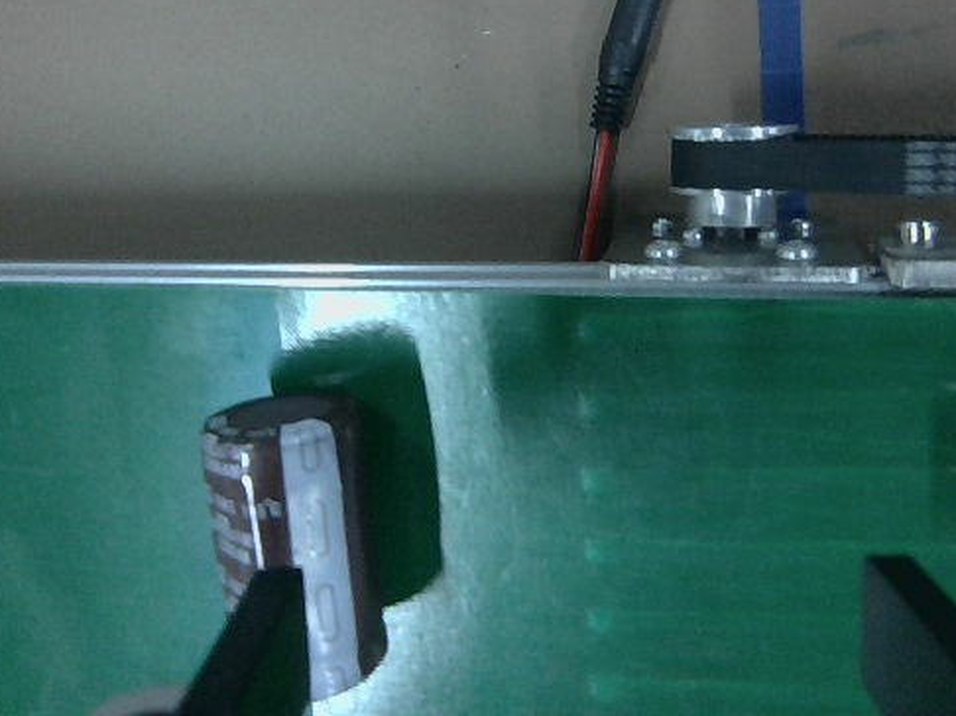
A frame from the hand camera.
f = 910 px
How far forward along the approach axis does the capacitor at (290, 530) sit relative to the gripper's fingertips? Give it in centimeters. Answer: Estimated 2.3 centimeters.
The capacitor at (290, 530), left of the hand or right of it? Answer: Pretty sure it's left.
